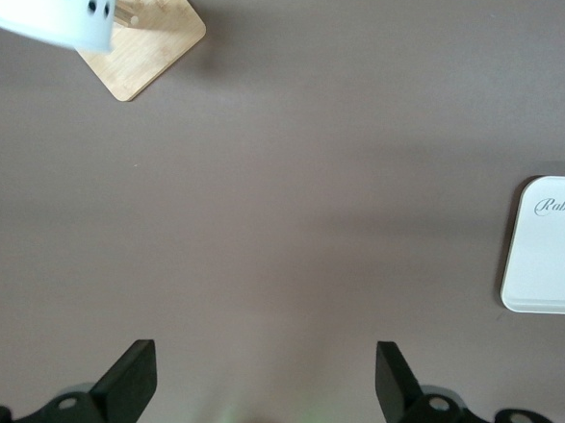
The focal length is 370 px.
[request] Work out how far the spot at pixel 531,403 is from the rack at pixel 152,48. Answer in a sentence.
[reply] I get 84.7 cm.
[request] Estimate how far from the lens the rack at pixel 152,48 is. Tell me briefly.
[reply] Roughly 51.1 cm.
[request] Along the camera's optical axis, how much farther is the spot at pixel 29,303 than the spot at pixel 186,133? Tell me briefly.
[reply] By about 8.6 cm.
